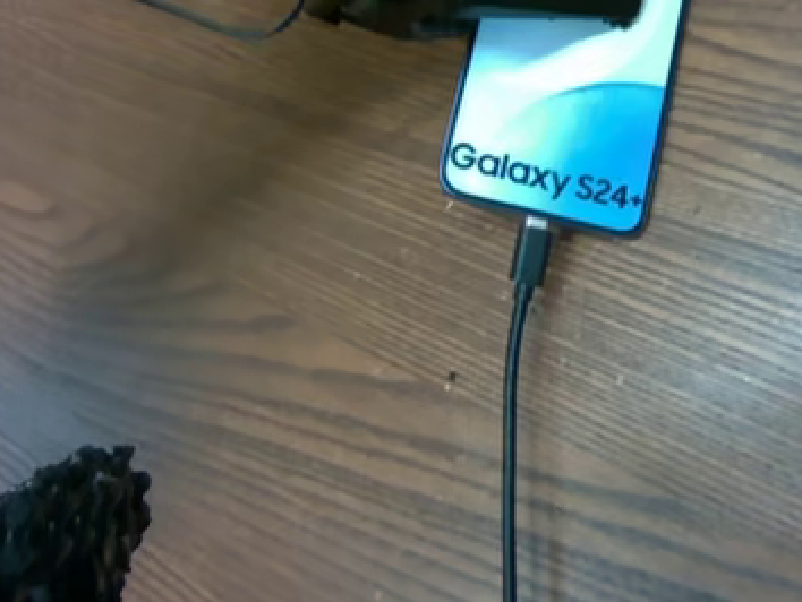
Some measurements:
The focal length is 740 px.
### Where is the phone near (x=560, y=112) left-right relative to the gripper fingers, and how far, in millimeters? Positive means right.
19

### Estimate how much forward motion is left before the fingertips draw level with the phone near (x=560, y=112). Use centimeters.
19.5

